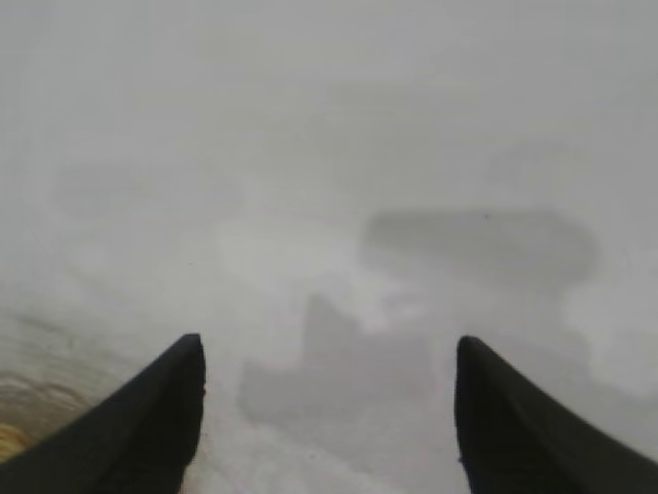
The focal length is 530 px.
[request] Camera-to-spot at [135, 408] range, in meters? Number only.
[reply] 0.088
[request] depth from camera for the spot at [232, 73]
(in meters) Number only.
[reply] 0.268
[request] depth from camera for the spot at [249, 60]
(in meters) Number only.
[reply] 0.266
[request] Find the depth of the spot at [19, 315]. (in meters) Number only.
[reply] 0.282
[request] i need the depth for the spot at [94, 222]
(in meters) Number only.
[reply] 0.278
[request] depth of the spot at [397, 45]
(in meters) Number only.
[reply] 0.246
